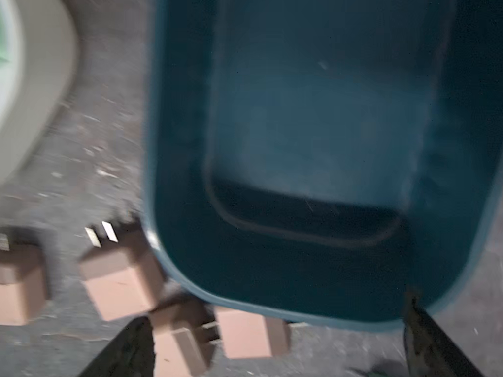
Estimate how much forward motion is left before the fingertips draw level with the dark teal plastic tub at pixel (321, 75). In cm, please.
Roughly 14.6 cm.
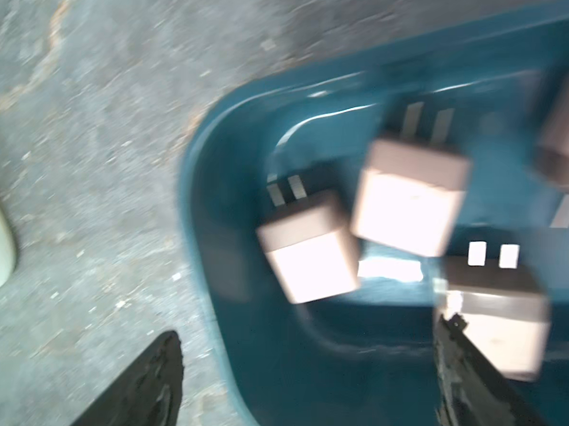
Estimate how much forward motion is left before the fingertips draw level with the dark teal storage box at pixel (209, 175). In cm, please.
Roughly 6.6 cm.
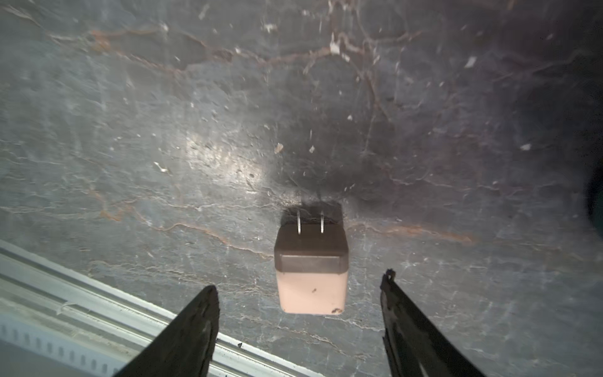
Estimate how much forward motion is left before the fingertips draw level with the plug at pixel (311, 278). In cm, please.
Roughly 2.1 cm.
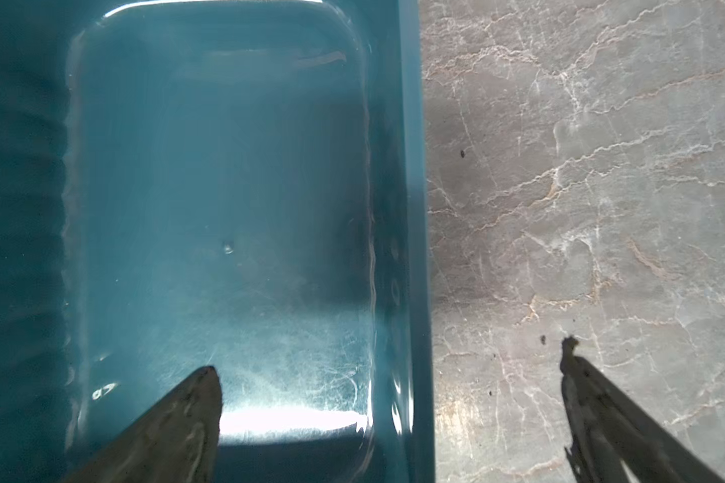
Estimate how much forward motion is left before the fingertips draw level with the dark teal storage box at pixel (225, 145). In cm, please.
Roughly 9.0 cm.
